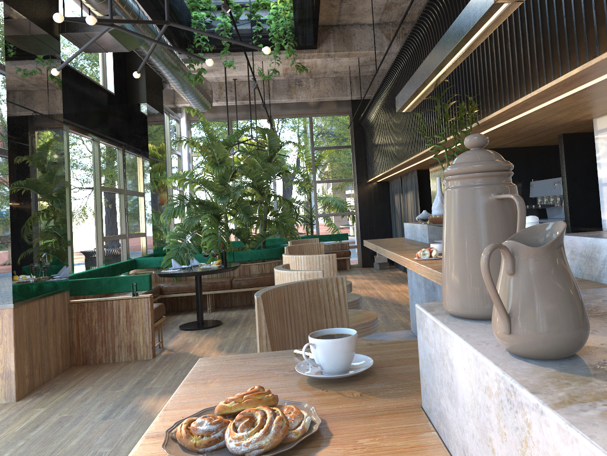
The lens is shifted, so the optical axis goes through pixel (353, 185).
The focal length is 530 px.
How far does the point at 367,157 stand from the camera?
12681mm

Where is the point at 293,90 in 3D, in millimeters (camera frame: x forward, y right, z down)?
(11971, -1368, -2164)

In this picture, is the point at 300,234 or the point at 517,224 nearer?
the point at 517,224

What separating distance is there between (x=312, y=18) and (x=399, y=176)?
4.54 m

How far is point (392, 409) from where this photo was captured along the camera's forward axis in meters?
0.77

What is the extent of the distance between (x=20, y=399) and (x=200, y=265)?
290cm

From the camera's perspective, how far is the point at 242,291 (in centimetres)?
775

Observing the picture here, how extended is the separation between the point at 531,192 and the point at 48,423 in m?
5.40

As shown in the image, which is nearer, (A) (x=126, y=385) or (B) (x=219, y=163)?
(A) (x=126, y=385)

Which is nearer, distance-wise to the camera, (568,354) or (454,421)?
(568,354)

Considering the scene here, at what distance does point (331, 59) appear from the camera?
10.7 m

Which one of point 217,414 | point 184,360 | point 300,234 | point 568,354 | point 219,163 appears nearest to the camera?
point 568,354

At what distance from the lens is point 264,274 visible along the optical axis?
8178 millimetres

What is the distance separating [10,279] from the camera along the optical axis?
14.0ft

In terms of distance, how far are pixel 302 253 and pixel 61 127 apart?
304cm

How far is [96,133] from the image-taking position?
716 centimetres

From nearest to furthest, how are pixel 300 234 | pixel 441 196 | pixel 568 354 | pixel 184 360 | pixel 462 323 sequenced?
pixel 568 354, pixel 462 323, pixel 441 196, pixel 184 360, pixel 300 234

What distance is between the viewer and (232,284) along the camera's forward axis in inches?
305

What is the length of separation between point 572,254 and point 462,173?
1476mm

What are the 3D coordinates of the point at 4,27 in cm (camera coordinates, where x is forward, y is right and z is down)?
(438, -291, -131)

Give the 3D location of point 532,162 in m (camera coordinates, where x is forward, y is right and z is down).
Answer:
(6.70, 2.27, -0.29)

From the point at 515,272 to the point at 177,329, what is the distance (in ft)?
22.5

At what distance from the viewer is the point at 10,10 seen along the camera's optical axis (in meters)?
4.49
